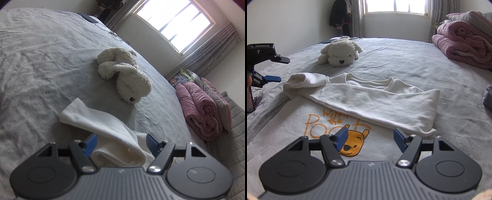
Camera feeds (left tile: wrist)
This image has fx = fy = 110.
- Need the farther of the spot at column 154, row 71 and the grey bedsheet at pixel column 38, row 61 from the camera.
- the spot at column 154, row 71
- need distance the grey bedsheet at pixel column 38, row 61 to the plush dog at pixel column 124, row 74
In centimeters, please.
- 27.4 cm
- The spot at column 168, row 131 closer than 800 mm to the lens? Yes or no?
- yes
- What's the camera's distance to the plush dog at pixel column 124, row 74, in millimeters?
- 368 mm
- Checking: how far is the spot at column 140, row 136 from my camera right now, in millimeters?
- 319 mm
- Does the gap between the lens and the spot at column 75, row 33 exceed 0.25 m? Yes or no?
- yes
